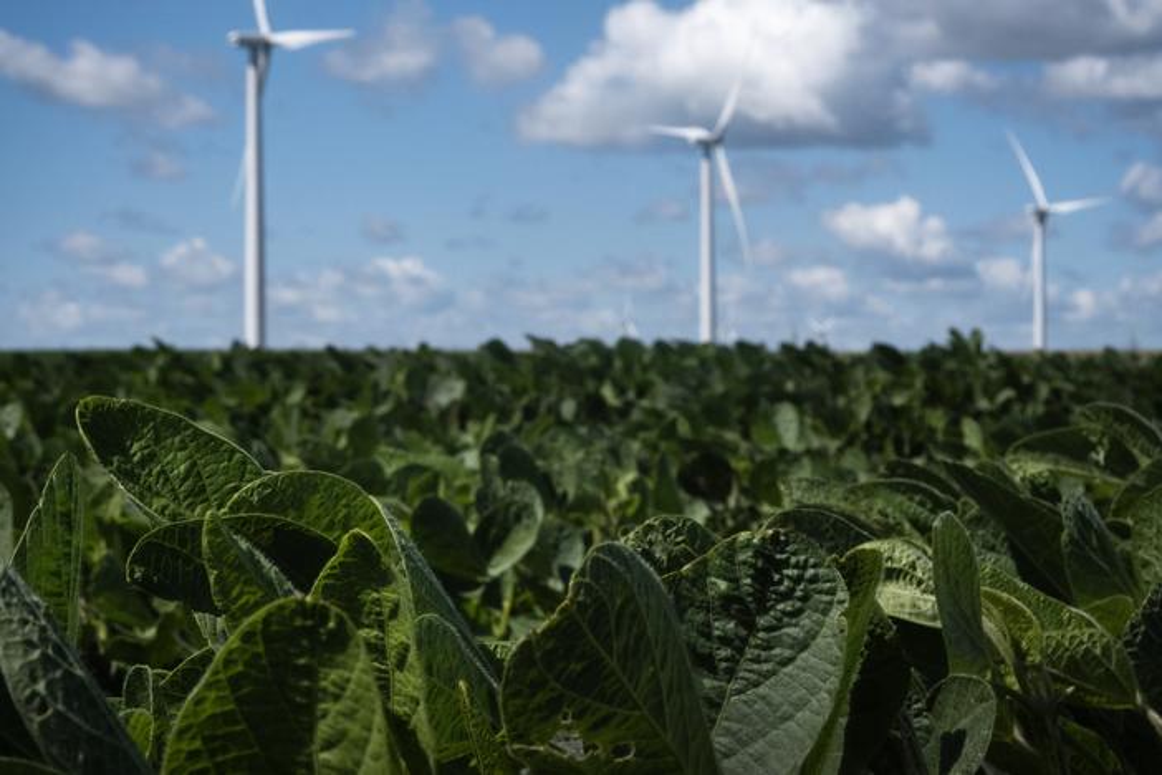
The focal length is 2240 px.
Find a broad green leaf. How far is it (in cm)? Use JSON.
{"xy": [186, 562], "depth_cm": 97.1}
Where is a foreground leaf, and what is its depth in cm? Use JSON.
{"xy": [57, 547], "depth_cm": 97.1}
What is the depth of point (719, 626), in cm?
95.3
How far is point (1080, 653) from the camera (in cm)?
98.4
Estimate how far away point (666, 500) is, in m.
1.17
